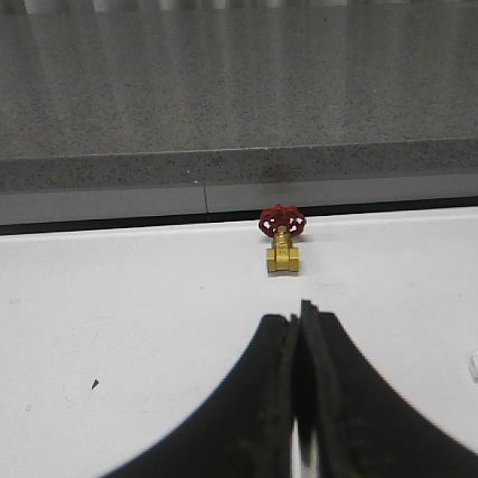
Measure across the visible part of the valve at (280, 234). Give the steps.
Actual span: about 7.3 cm
Opposite edges: (275, 271), (284, 206)
Span in pixels = sqrt((284 - 275)^2 + (271 - 206)^2) = 66 px
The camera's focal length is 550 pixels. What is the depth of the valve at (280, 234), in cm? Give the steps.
Distance from the camera = focal length * actual span / span in pixels = 550 * 7.3 / 66 = 60.8 cm
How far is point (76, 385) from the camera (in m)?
0.46
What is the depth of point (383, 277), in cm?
55.9
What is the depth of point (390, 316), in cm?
51.4
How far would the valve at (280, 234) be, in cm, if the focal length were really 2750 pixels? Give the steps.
Distance from the camera = focal length * actual span / span in pixels = 2750 * 7.3 / 66 = 304.2 cm
